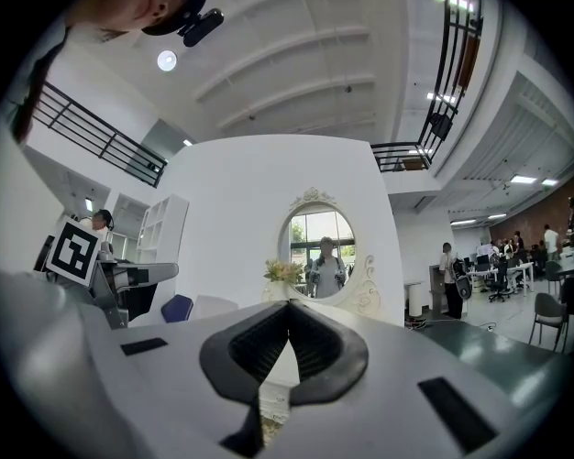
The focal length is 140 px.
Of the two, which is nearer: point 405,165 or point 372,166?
point 372,166

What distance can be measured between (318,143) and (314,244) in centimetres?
82.9

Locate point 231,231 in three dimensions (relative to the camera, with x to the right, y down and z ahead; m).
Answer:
(-0.442, 0.014, 1.061)

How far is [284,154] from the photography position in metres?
1.097

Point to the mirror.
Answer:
(318,249)

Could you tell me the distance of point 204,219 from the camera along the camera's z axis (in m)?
1.267

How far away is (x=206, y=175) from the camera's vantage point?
1518 millimetres

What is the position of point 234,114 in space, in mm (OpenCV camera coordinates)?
(-1885, -4088, 3960)

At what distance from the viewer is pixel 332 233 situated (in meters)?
0.772

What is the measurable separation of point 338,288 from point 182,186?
7.579ft

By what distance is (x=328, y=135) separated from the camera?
4597mm

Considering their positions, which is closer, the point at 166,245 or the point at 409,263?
the point at 166,245

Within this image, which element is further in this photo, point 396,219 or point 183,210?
point 396,219

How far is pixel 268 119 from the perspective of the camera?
162.64 inches

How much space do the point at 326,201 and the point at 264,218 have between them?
44.0cm

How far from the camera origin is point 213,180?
4.626ft

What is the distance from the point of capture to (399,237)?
2791 millimetres

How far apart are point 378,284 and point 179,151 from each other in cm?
410.5
